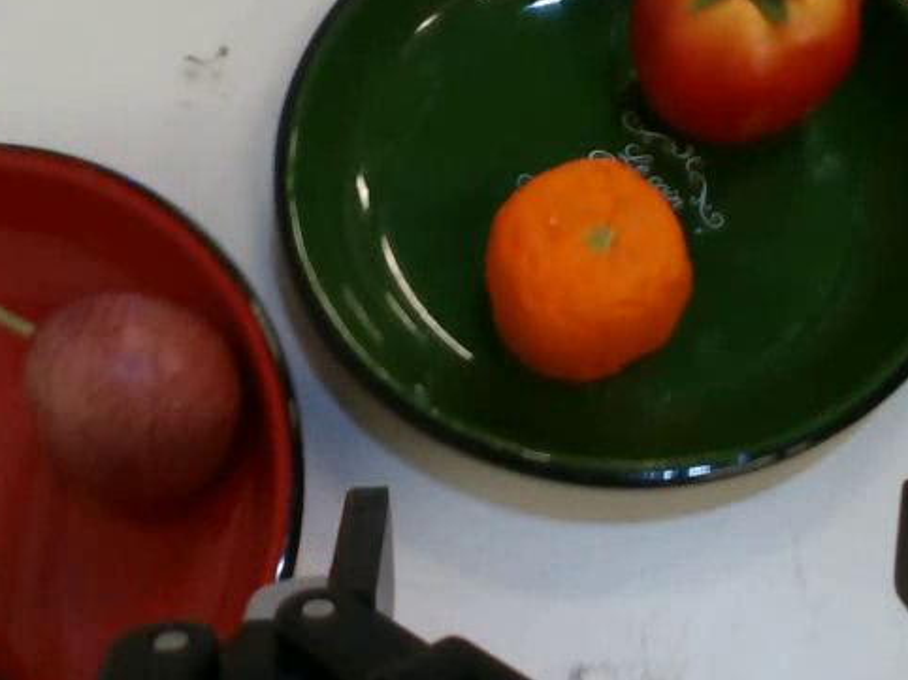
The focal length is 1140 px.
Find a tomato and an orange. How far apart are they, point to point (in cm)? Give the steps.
Tomato: at (746, 21), depth ~ 34.9 cm
Orange: at (590, 266), depth ~ 33.3 cm
Difference in the image plane ~ 9.0 cm
Depth difference = 34.9 - 33.3 = 1.6 cm
Straight-line distance = sqrt(difference in the image plane**2 + depth difference**2) = sqrt(9.0**2 + 1.6**2) = 9.1 cm
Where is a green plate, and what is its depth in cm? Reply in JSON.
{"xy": [394, 247], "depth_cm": 39.3}
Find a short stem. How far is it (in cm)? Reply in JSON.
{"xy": [10, 321], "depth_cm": 38.7}
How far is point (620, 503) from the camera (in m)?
0.357
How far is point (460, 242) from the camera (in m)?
0.394
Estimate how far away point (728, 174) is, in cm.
39.6
